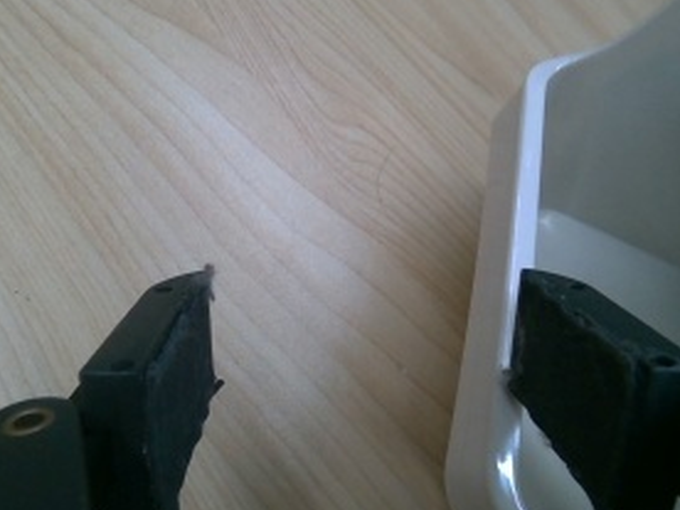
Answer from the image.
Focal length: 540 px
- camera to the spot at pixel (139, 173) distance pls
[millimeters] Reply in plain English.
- Looks like 174 mm.
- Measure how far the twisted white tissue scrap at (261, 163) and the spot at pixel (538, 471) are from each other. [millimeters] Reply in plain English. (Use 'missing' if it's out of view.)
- missing
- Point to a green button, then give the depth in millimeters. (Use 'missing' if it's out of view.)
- missing
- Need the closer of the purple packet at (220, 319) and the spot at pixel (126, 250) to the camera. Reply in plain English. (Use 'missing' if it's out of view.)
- missing
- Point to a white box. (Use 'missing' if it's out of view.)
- (659, 158)
